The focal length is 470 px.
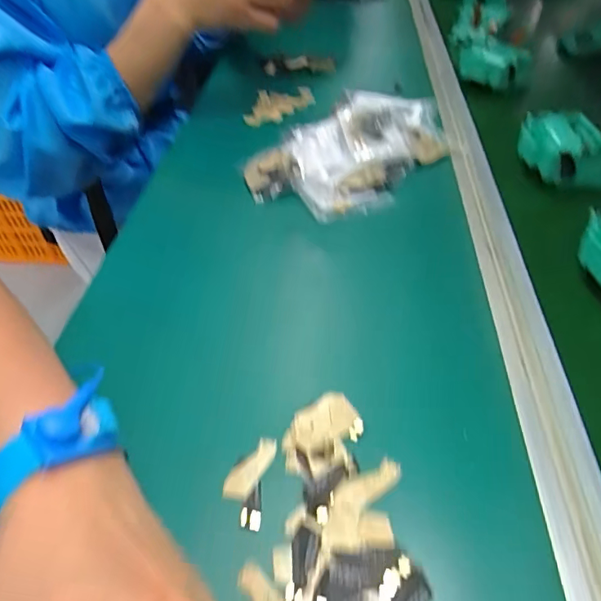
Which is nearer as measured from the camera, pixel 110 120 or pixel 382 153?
pixel 382 153

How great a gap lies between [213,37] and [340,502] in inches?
29.50

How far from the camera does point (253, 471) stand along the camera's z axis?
0.263m

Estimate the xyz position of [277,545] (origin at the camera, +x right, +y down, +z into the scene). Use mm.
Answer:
(-12, 122, 236)

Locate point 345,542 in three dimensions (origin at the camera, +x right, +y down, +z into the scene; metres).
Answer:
(0.023, 0.121, 0.236)

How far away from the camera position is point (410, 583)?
22.1 cm

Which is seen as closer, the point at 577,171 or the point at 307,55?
the point at 577,171

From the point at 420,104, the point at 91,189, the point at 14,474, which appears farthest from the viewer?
the point at 91,189

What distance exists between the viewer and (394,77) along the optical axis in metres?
0.711

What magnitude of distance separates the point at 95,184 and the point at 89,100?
17.6cm

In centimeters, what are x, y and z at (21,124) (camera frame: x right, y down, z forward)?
(-30.6, -19.3, 51.9)

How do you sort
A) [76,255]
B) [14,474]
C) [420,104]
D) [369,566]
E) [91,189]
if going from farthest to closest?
[76,255] > [91,189] > [420,104] > [369,566] > [14,474]

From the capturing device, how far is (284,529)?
0.789 ft

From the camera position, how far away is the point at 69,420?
0.678ft

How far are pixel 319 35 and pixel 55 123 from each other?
0.375 meters

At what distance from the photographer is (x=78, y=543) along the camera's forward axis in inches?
6.66

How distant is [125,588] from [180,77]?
3.272ft

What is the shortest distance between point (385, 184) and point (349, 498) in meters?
0.304

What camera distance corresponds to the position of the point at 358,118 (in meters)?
0.556

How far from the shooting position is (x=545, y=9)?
0.971 meters

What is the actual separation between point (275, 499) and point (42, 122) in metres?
0.487

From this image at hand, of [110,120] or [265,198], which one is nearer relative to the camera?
[265,198]

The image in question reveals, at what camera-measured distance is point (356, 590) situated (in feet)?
0.719
